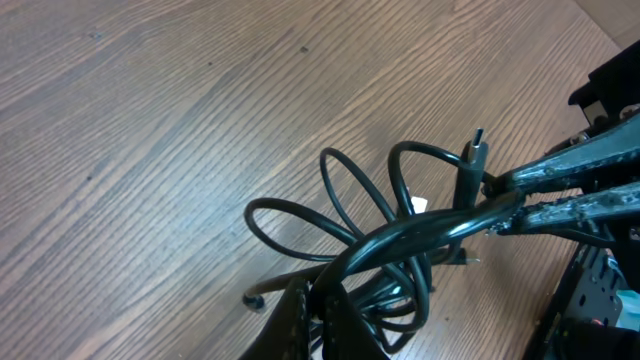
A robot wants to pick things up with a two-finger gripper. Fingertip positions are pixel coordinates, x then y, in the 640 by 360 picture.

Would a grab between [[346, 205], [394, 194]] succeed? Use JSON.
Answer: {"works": true}

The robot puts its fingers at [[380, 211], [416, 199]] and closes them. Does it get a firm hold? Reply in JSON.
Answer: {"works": false, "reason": "finger_hits_object"}

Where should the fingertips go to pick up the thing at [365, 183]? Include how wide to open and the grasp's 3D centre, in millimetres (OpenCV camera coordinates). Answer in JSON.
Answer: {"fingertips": [[350, 198], [388, 186]], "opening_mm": 51, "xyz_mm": [56, 14, 375]}

